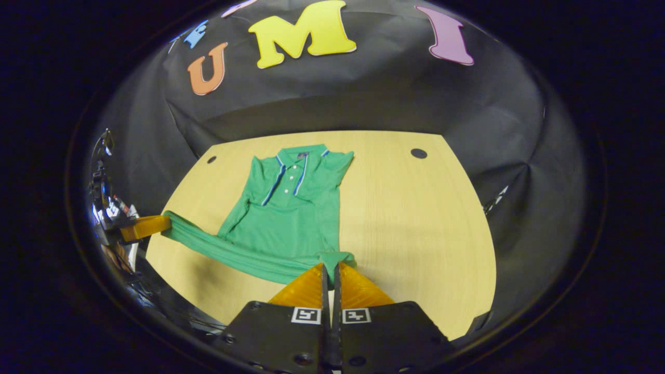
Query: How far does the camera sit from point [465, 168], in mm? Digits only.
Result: 527
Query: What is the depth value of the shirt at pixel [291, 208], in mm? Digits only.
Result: 379
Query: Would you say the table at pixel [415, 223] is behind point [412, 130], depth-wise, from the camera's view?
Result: No
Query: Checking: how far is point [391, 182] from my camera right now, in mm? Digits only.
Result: 402
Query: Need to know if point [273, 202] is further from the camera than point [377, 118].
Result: No
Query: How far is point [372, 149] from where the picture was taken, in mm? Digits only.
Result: 507
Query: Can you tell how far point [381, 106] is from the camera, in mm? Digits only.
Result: 490
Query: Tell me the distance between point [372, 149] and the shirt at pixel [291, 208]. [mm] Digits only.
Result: 323
